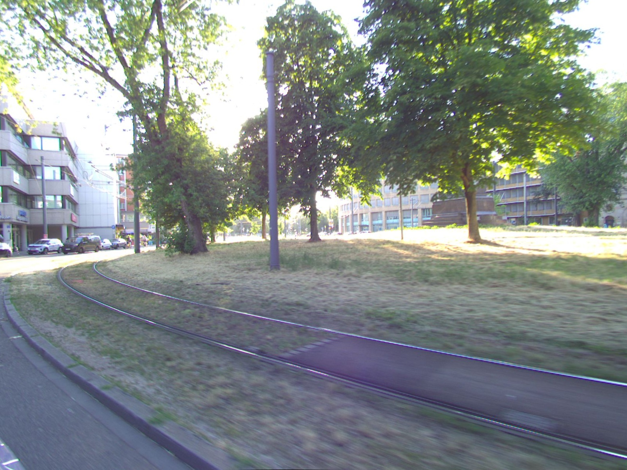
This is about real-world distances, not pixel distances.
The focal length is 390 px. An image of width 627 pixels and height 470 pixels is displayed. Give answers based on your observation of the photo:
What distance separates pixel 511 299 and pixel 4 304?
10.7 meters

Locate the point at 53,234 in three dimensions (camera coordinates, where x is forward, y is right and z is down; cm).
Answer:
(6390, -4431, -5)

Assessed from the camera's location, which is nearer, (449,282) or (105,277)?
(449,282)

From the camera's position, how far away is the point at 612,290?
6.76 meters

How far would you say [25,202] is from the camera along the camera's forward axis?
50.2 m

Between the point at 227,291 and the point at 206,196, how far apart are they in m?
10.5

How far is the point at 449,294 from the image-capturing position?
732 cm

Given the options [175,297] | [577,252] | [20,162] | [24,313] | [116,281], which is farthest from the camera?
[20,162]

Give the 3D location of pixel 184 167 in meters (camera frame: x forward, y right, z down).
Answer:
(20.89, -7.02, -3.61)

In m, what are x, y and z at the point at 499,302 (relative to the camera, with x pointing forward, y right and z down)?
(6.45, 2.95, 1.05)

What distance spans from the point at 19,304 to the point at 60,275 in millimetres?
8913

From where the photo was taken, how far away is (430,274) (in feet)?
30.5

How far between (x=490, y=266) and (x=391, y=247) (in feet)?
27.8

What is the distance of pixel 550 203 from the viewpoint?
81973 mm

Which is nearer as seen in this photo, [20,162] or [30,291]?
[30,291]

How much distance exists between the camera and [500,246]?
51.3 ft

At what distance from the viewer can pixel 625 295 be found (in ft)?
20.8

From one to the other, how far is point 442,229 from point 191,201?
22458mm

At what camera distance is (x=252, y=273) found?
484 inches

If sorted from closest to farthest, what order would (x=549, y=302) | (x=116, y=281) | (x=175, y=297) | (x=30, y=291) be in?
1. (x=549, y=302)
2. (x=175, y=297)
3. (x=30, y=291)
4. (x=116, y=281)

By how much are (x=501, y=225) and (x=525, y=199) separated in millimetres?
51057

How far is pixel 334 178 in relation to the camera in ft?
77.1

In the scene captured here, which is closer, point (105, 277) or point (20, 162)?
point (105, 277)
